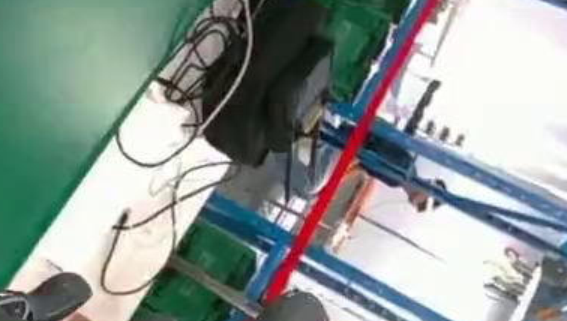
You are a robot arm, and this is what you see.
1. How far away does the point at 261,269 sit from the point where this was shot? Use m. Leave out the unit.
2.49
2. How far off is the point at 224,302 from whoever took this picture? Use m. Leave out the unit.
2.39
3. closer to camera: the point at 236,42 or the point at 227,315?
point at 236,42
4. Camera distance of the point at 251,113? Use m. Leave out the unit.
1.00
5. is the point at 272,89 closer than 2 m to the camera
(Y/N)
Y
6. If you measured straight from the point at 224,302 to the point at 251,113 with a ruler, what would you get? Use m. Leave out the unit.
1.53
